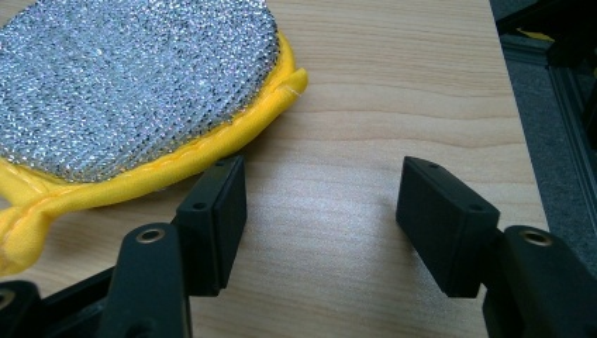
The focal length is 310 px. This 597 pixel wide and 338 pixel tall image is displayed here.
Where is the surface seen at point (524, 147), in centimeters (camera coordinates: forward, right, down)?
(12.5, 9.3, -0.9)

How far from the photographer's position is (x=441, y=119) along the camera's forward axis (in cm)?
13.3

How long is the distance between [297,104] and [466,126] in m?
0.073

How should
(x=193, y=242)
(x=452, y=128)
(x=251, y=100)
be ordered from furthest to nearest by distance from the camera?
(x=452, y=128) > (x=251, y=100) > (x=193, y=242)

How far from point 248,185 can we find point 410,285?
68 mm

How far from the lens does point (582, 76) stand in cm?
91.7

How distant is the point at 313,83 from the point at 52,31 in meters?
0.105

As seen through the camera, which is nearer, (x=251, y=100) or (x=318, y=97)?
(x=251, y=100)

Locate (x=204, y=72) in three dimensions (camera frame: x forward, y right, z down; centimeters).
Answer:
(11.0, -3.3, -3.5)

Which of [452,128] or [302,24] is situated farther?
[302,24]

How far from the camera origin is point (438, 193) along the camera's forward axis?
0.243 feet

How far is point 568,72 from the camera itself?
927mm

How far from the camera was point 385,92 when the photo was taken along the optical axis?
0.455 ft

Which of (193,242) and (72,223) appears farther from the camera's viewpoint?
(72,223)

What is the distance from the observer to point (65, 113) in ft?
0.340

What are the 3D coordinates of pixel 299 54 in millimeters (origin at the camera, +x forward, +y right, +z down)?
(150, 1, -56)

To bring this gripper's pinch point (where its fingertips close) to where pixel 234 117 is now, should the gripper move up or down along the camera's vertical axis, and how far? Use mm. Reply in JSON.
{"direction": "up", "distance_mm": 24}

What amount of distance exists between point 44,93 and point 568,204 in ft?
3.188

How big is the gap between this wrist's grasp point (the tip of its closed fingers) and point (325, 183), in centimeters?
0.7

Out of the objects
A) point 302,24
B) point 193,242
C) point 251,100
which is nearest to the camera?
point 193,242

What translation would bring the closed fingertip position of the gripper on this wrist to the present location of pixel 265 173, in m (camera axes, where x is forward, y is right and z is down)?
(0.008, -0.022, -0.005)

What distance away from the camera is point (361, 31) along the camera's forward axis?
6.21 inches

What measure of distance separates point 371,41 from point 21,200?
0.155 metres

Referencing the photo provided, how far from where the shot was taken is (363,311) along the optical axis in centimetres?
9.8

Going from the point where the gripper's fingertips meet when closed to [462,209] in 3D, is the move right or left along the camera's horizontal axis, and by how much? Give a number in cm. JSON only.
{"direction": "right", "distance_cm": 2.7}

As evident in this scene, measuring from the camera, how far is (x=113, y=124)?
0.333ft

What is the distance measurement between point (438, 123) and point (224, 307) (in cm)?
11.1
